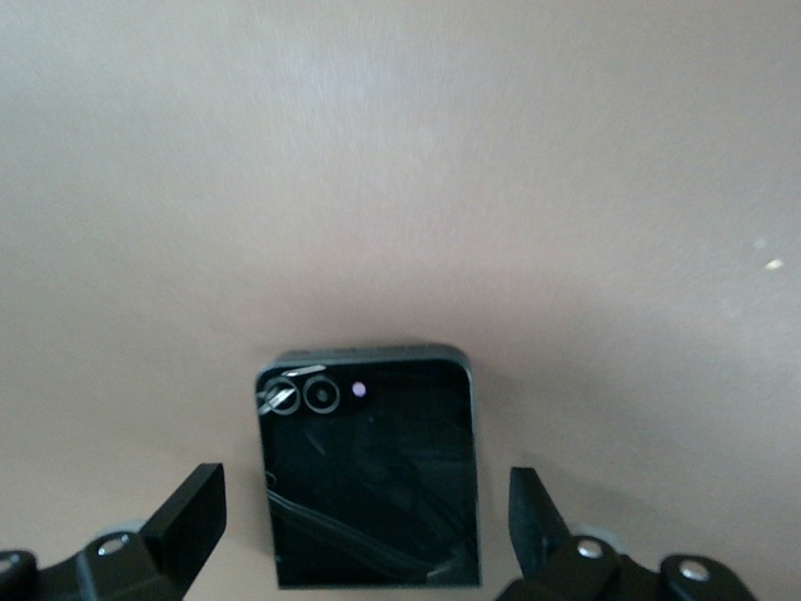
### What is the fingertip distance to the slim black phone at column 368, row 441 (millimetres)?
15 millimetres from the fingertips.

